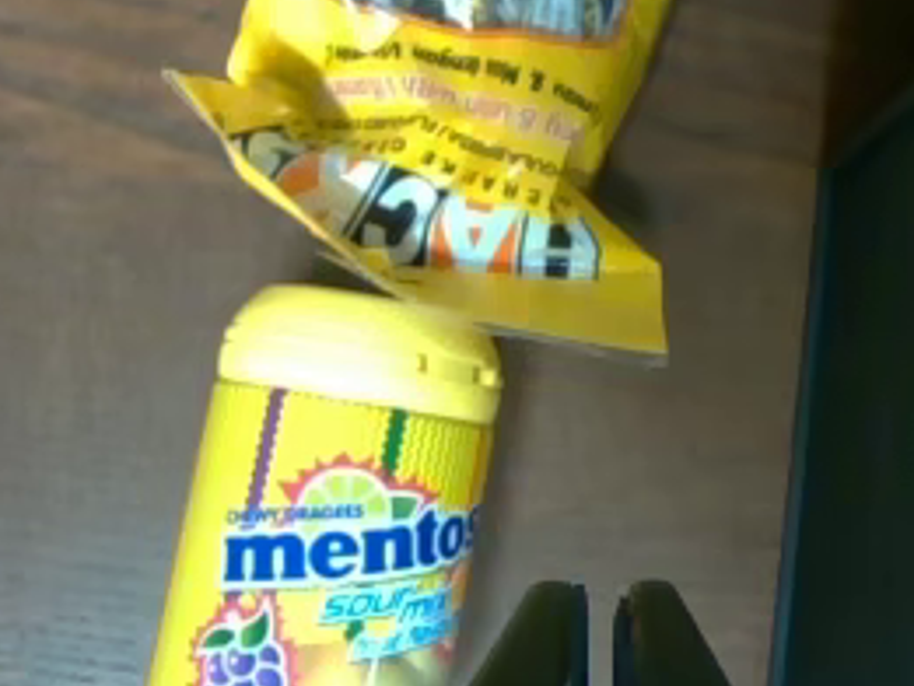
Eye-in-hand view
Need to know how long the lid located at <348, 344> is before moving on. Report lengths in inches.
It measures roughly 2.0 in.

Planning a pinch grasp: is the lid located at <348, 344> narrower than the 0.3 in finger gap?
No.

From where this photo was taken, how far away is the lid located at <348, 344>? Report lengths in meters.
Its depth is about 0.211 m.

